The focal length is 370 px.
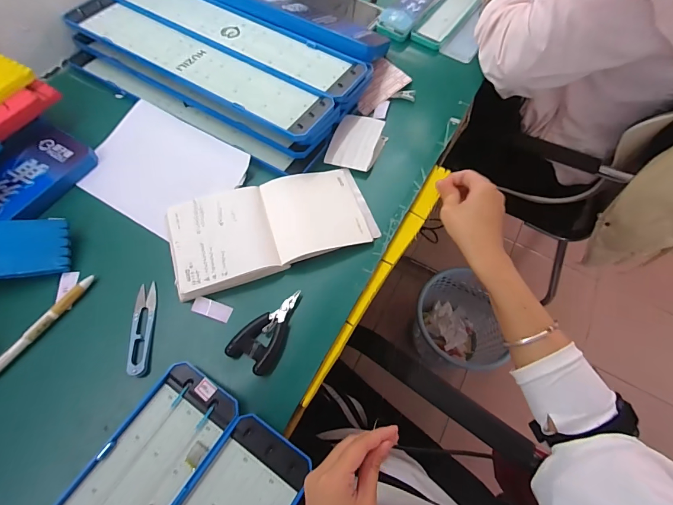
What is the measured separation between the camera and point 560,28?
494 millimetres

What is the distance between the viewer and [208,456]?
1.126 feet

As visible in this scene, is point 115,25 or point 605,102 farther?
point 605,102

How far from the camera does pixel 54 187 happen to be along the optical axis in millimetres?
482

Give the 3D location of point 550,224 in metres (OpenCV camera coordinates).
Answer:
(0.544, -0.070, 0.931)

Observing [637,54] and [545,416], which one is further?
[637,54]

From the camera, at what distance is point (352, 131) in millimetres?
528

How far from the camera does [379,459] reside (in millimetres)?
332

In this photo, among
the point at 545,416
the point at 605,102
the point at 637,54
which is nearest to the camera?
the point at 545,416

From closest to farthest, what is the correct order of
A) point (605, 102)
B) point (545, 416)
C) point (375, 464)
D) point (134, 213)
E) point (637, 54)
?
point (375, 464) → point (545, 416) → point (134, 213) → point (637, 54) → point (605, 102)

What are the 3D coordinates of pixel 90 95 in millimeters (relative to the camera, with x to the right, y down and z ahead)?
(-382, -244, 568)

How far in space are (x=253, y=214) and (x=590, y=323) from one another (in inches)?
48.48

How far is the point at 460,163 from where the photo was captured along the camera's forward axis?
2.904ft

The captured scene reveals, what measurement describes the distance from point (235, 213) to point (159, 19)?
1.224ft

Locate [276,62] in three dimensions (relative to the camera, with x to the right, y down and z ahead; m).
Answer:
(-0.088, -0.279, 0.536)

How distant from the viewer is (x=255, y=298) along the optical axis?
426 mm

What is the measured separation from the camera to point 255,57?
538mm

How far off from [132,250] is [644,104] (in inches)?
33.82

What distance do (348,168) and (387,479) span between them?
1.325ft

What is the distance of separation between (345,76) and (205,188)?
253mm

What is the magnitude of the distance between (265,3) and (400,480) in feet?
2.348

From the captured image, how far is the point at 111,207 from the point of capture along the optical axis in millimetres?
470

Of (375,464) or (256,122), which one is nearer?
(375,464)
